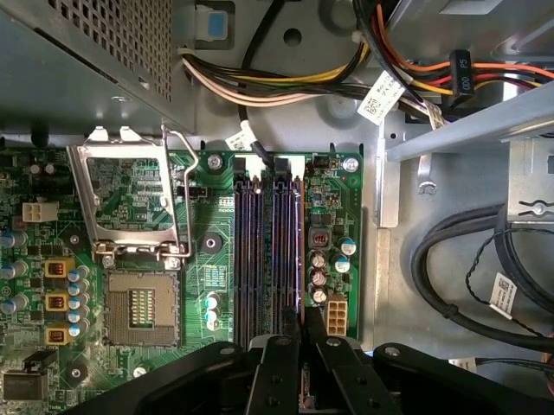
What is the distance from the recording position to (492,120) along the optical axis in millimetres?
90

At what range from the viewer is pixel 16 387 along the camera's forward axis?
18.7 centimetres

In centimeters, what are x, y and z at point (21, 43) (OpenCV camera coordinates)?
(-5.5, -3.6, 7.2)

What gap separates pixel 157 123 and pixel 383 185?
11.9 cm

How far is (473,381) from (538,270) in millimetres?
148

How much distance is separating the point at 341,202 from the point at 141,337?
13.1cm

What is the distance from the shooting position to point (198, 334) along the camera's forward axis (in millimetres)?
187

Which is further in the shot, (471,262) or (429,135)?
(471,262)

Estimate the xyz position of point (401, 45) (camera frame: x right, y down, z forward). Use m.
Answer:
(0.056, -0.076, 0.155)

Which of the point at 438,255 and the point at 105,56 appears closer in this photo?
the point at 105,56

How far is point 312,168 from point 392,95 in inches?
2.06

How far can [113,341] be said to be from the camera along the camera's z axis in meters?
0.186

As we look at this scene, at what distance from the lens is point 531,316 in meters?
0.195

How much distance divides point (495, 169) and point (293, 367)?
0.550 feet

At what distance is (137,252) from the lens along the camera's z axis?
179mm

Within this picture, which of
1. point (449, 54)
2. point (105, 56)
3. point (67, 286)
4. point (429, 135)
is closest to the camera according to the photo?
point (105, 56)

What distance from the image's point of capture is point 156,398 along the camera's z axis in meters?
0.079

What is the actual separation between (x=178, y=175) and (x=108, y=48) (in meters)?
0.078

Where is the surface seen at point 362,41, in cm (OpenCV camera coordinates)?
(4.0, -8.0, 15.9)

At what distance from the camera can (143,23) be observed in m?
0.119

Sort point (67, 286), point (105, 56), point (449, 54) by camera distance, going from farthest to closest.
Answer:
point (67, 286) → point (449, 54) → point (105, 56)

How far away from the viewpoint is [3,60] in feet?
0.270

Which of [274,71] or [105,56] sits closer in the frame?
[105,56]
